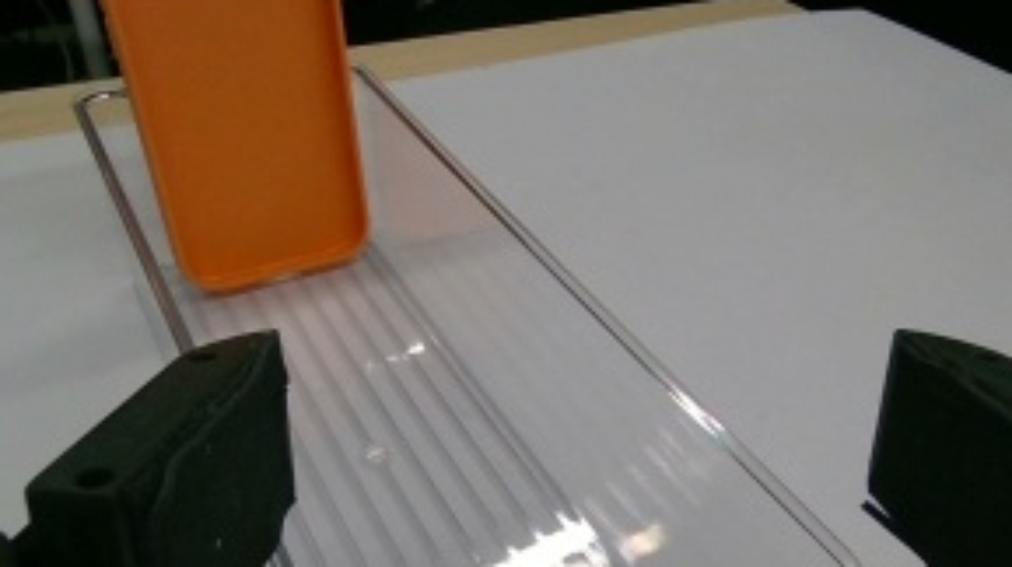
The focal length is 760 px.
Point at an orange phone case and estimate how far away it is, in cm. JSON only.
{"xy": [222, 19], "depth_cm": 25.3}
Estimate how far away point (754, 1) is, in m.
0.70
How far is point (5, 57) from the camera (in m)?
1.62
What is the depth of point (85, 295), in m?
0.28
